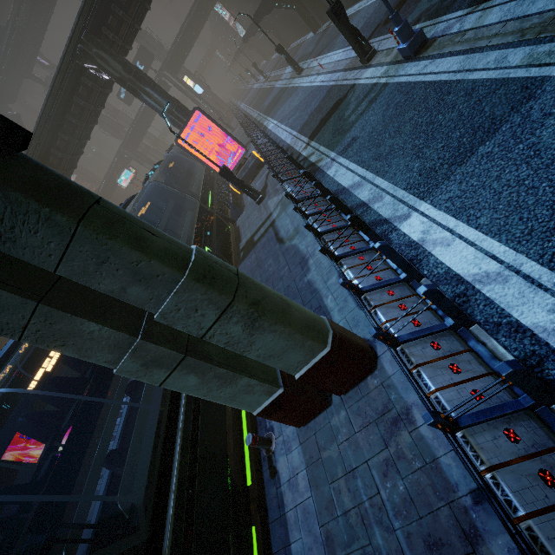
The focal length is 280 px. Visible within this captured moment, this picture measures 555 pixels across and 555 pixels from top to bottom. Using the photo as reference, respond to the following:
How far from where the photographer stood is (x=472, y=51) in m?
6.93

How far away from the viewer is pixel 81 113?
18.8m

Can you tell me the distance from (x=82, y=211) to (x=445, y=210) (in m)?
5.78

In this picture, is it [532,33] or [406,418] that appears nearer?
[406,418]

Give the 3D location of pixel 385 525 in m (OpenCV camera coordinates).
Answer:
(1.44, 3.32, 3.71)

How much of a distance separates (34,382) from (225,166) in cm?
1099

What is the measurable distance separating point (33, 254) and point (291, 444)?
5273 mm

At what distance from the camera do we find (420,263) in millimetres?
5195

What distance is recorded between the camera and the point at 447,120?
6.44 meters

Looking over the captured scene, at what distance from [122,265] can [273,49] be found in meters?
53.7

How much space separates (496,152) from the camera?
5.04 m

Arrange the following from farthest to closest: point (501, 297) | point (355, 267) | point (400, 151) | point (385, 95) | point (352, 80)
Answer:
point (352, 80) → point (385, 95) → point (400, 151) → point (355, 267) → point (501, 297)

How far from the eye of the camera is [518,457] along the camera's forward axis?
2656 mm

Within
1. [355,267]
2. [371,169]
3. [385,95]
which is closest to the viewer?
[355,267]

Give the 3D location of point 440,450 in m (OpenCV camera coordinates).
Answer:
(2.13, 2.26, 3.62)

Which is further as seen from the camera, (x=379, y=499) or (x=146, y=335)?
(x=379, y=499)

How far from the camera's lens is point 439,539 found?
3.24 meters

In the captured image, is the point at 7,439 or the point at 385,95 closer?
the point at 7,439

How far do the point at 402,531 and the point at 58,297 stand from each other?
5.15 meters

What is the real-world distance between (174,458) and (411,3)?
1729cm

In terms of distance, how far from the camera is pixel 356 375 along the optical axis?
4.77 meters

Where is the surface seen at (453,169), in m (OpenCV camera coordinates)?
(3.57, -2.18, 5.61)

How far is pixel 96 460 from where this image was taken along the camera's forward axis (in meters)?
6.32
